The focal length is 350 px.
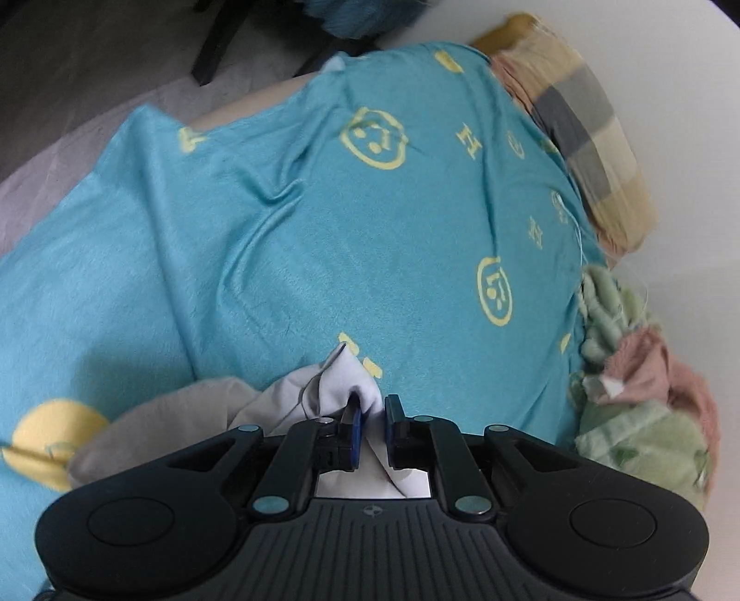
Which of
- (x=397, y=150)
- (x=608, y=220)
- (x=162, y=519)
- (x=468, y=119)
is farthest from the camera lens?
(x=608, y=220)

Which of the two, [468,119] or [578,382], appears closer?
[468,119]

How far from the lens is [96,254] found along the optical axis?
136 mm

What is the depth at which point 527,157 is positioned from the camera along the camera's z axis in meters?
0.557

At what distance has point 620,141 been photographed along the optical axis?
675mm

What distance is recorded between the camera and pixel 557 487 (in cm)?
6.2

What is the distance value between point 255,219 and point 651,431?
56.2 cm

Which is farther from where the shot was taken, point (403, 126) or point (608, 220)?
point (608, 220)

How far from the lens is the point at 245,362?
17.0cm

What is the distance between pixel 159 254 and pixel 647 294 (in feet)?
5.045

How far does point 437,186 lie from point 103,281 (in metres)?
0.302

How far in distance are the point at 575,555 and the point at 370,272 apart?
0.221 m

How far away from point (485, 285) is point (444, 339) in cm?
9.9

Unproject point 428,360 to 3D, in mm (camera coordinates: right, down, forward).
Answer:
(42, 29, 266)

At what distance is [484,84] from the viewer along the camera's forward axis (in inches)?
20.48

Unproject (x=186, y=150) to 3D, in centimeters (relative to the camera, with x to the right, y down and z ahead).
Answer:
(-10.3, -9.6, 15.3)

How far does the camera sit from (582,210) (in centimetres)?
70.9

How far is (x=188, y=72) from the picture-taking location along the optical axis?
559 mm

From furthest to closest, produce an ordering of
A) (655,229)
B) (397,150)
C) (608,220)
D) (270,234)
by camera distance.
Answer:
(655,229) > (608,220) > (397,150) > (270,234)

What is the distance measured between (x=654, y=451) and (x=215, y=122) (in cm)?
63.4

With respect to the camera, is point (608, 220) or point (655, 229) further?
point (655, 229)

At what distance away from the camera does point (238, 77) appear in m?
0.646

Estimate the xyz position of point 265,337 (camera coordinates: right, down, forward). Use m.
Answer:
(-0.059, 0.008, 0.183)
